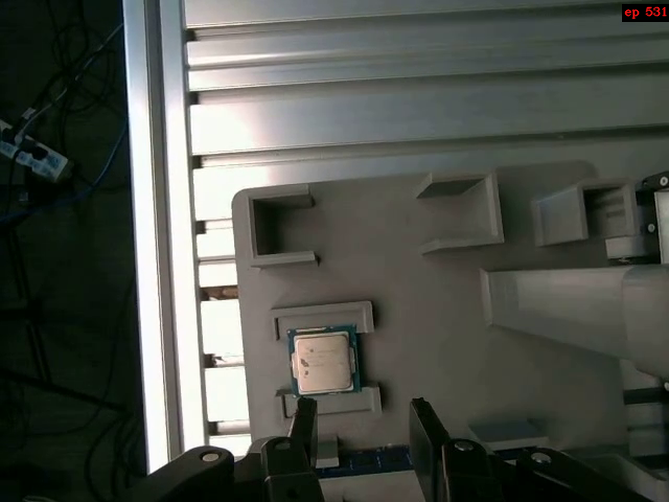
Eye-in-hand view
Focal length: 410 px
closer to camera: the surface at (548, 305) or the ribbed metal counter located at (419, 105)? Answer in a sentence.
In the depth comparison of the surface at (548, 305) and the ribbed metal counter located at (419, 105), the closer one is the surface at (548, 305).
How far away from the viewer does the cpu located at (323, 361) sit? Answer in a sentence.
The cpu located at (323, 361) lies at roughly 8.9 inches from the camera.
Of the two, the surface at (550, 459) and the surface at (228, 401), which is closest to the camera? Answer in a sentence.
Comparing how far the surface at (550, 459) and the surface at (228, 401) are from the camera, the nearer is the surface at (550, 459).
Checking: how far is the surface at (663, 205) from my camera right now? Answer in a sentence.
The estimated depth of the surface at (663, 205) from the camera is 9.5 inches.
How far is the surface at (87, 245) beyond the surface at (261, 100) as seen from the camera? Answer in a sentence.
Compared with the surface at (261, 100), the surface at (87, 245) is farther from the lens by 33.1 inches.
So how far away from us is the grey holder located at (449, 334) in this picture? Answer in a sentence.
The grey holder located at (449, 334) sits 9.5 inches from the camera.
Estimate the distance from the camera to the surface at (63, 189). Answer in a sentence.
From the look of it, the surface at (63, 189) is 43.2 inches from the camera.
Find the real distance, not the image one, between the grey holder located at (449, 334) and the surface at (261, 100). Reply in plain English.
Straight-line distance, the grey holder located at (449, 334) to the surface at (261, 100): 7.1 inches.
